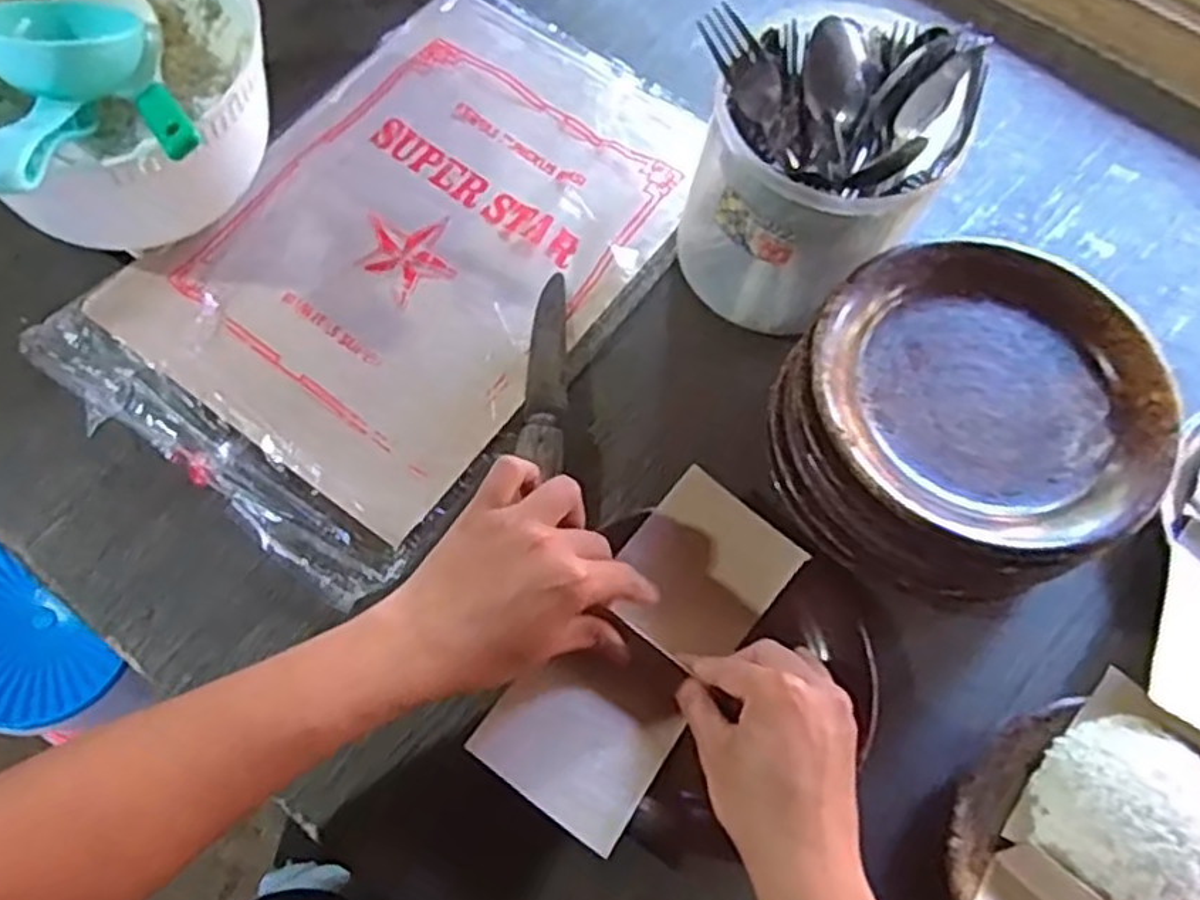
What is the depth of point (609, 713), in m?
0.478
